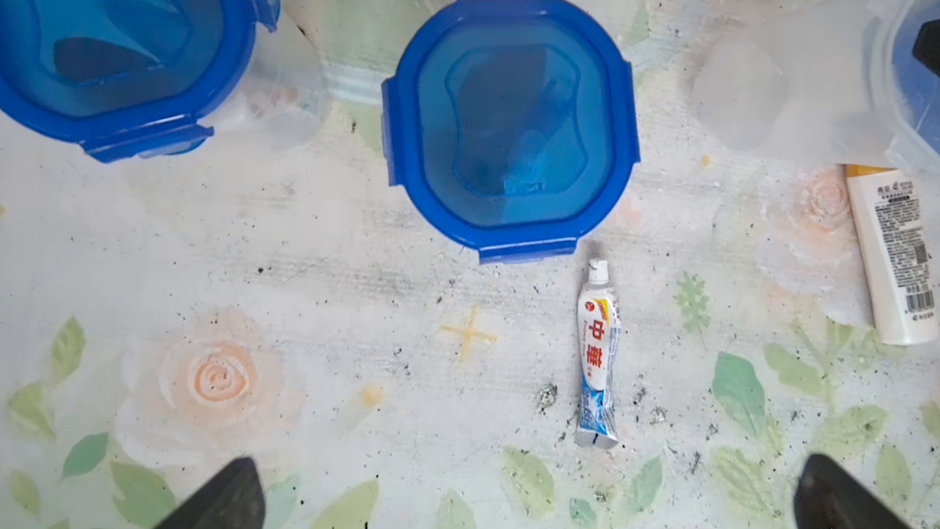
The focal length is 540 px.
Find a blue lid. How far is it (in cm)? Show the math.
Position in the image: (507, 97)
Edges: (385, 133), (634, 117)
Apparent span = sqrt((634 - 385)**2 + (133 - 117)**2) = 250 px
Physical span ~ 8.4 cm
Distance from the camera = focal length * physical span / apparent span = 540 * 8.4 / 250 = 18.1 cm
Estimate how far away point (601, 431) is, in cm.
31.0
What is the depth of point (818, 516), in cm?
8.9
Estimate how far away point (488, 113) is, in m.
0.180
